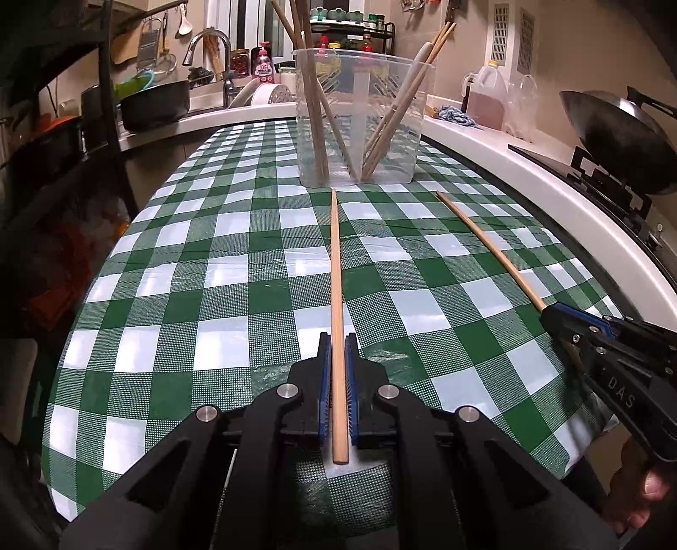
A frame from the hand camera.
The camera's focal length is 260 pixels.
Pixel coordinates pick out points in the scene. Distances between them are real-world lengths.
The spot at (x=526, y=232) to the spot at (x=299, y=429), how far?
approx. 11.5 in
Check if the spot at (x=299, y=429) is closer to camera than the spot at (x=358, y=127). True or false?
true
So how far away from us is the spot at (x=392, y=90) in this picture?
approx. 8.7 in
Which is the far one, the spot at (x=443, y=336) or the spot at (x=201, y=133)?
the spot at (x=201, y=133)
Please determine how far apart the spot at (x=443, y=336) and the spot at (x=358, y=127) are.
approx. 8.8 in
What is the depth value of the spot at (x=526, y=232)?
approx. 9.2 in
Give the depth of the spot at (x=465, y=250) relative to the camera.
approx. 7.9 in
